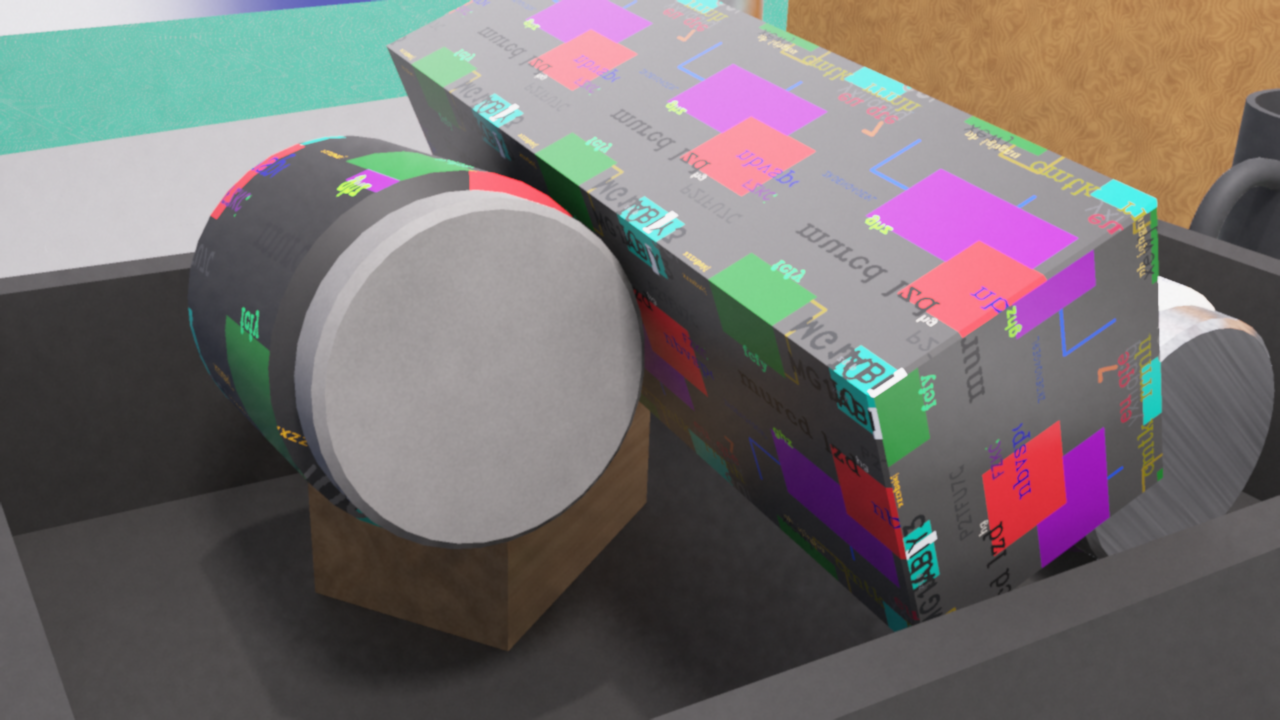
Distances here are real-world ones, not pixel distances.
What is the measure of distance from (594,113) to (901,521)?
0.125 m

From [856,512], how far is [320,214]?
0.405 feet

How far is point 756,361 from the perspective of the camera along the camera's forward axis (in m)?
0.256

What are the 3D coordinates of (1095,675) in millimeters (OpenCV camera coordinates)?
(82, 57, 244)

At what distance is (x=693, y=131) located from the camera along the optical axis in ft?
0.967

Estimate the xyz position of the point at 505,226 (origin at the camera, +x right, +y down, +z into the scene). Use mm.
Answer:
(-27, -26, 269)

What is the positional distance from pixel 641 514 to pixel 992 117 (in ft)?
2.448

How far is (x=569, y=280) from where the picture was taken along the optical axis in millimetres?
279

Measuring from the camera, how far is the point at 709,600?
0.369m

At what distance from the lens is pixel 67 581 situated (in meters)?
0.366

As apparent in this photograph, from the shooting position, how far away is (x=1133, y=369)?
10.12 inches

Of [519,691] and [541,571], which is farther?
[541,571]

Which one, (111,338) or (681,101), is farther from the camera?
(111,338)

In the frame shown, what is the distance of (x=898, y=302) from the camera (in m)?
0.235

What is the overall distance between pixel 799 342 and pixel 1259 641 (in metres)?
0.119

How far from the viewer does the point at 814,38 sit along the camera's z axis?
3.847 ft

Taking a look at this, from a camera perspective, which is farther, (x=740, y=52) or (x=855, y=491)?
(x=740, y=52)

